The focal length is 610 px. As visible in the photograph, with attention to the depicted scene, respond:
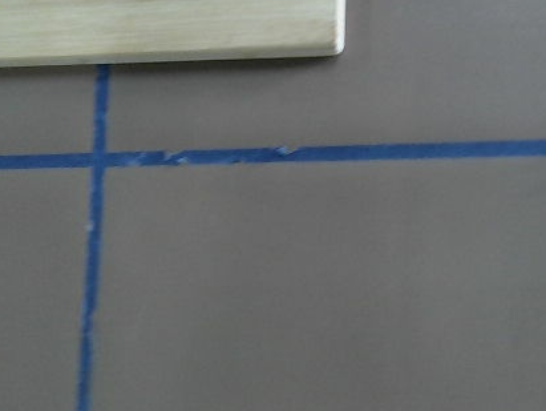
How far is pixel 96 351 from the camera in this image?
0.424 m

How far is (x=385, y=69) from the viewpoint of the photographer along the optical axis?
37.3 cm

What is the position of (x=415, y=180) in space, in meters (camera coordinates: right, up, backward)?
(0.086, 0.015, -0.365)

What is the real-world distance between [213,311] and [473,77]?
218 millimetres

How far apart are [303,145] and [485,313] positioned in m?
0.148

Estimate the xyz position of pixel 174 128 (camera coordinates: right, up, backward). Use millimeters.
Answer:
(-65, 52, -411)

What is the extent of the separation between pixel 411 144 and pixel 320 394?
0.161 metres

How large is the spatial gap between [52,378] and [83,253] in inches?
3.48

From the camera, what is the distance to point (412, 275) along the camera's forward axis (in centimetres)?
36.3

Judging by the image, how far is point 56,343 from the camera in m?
0.434

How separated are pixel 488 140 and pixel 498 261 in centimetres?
7.1

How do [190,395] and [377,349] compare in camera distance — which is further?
[190,395]

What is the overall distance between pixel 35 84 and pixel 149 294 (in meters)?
0.173

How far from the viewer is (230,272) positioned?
1.300 feet

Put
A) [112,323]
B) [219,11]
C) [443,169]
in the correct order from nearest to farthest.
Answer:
[443,169], [219,11], [112,323]

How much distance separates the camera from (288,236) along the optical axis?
38.6cm

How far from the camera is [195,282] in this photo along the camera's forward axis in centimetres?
40.3

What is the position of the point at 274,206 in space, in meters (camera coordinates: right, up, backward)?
(0.001, -0.001, -0.389)

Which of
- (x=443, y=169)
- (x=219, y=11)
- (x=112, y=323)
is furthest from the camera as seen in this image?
(x=112, y=323)

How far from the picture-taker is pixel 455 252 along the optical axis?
35.6cm

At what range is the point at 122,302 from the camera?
1.374 ft

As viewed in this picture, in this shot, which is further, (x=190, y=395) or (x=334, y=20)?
(x=190, y=395)
